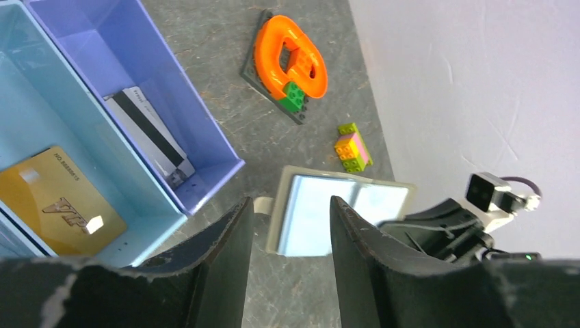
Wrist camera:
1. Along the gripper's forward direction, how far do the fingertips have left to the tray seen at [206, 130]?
About 11.7 cm.
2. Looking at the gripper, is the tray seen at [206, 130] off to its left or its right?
Left, I think.
